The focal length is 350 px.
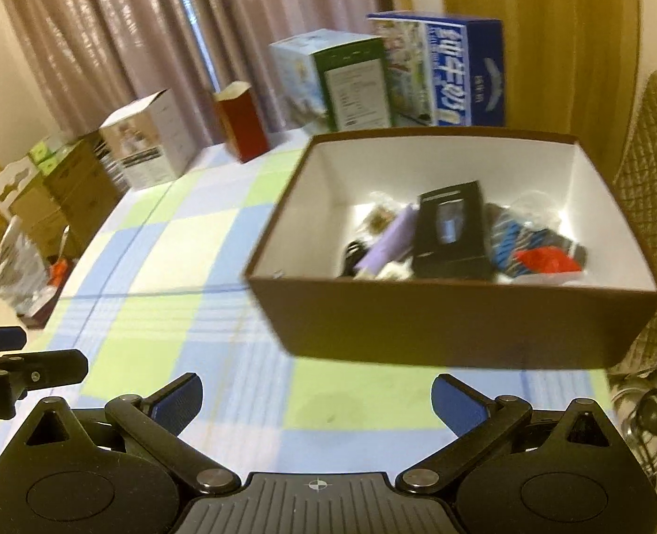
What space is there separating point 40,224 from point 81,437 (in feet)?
4.720

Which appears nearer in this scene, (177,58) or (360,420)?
(360,420)

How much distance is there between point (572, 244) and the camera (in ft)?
1.116

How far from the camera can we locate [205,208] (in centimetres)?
59.5

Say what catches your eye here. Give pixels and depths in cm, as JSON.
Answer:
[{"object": "black carton", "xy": [451, 231], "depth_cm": 34.7}, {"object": "brown box", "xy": [449, 316], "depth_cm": 25.0}, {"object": "red packet", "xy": [545, 259], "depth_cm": 30.6}, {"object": "purple tube", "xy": [388, 240], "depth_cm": 39.5}]

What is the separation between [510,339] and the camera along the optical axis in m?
0.254

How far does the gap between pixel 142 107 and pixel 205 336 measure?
1.680ft

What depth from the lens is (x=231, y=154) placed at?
714 millimetres

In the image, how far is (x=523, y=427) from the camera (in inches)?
2.86

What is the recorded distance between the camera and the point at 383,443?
10.59 inches

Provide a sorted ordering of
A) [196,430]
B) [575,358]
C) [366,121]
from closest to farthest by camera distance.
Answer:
[575,358]
[196,430]
[366,121]

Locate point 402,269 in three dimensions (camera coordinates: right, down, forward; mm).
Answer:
(78, 2, 365)

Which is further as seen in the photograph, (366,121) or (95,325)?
(366,121)

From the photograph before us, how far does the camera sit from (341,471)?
0.846 feet

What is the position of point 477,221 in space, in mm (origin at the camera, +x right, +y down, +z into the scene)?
(154, -49, 340)

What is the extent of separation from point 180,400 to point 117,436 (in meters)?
0.030

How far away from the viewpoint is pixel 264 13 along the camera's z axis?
1186 mm

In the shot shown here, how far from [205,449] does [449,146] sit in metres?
0.434
